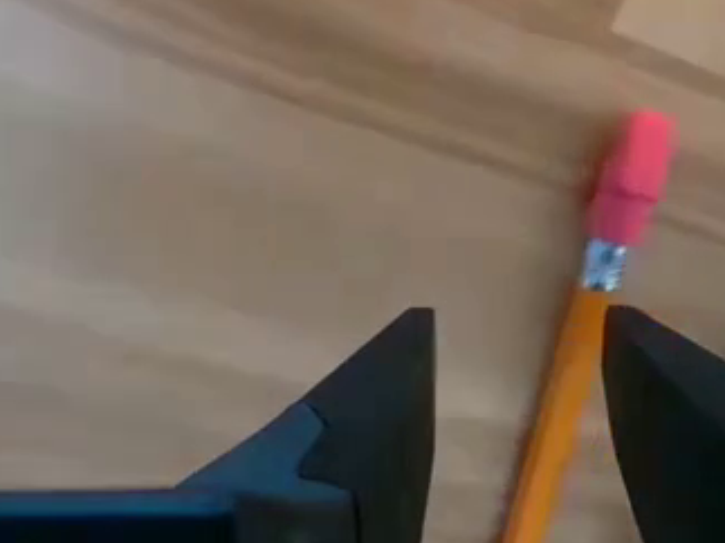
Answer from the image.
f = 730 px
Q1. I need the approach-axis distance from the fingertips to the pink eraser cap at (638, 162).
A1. About 4.1 centimeters

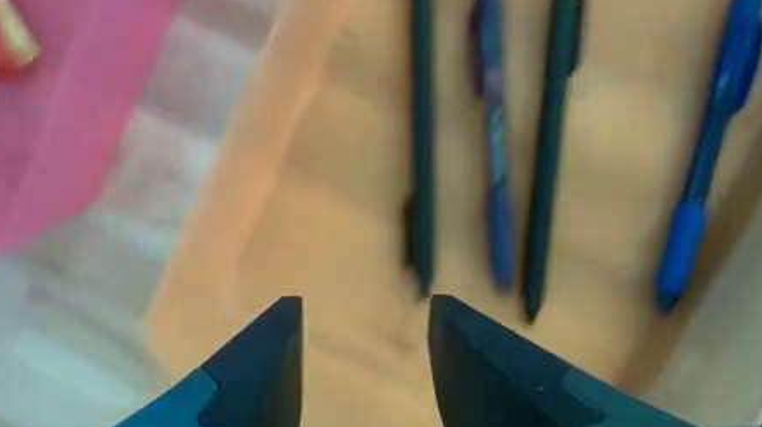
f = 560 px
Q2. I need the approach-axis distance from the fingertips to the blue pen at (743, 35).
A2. About 12.4 centimeters

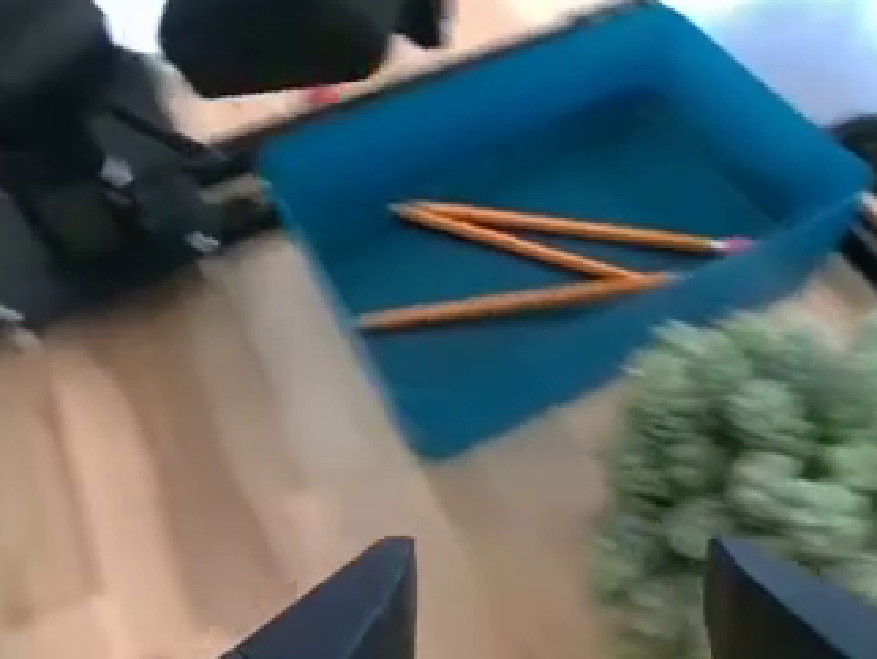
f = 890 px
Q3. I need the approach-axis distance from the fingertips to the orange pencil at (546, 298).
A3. About 36.1 centimeters

